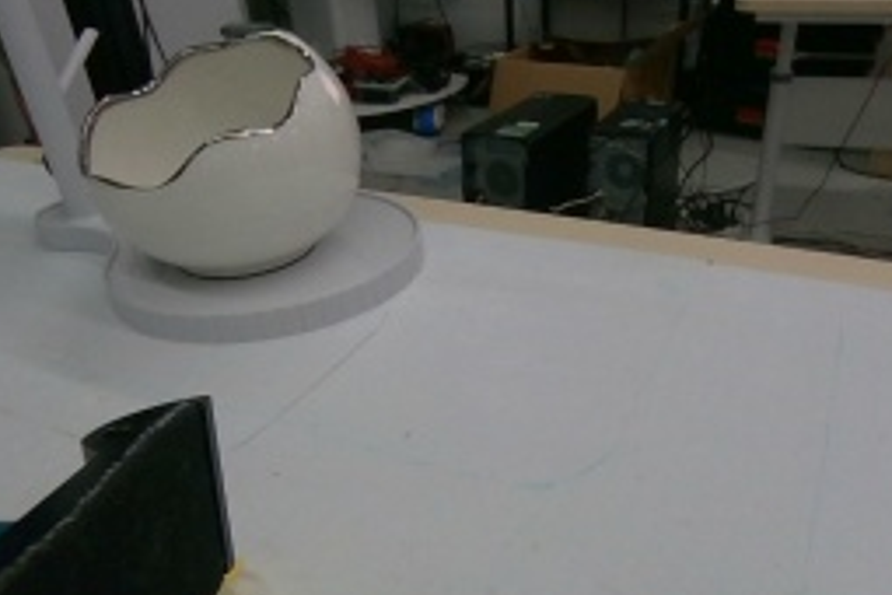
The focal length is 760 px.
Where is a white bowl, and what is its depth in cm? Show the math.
Position in the image: (218, 152)
Edges: (111, 219), (349, 100)
Span in the image = √((349 - 111)² + (219 - 100)²) = 266 px
Physical span ≈ 12.3 cm
Depth = focal length · physical span / span in the image = 760 · 12.3 / 266 = 35.1 cm
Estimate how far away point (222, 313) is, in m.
0.351
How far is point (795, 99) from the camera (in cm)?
170.8
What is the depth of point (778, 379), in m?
0.312
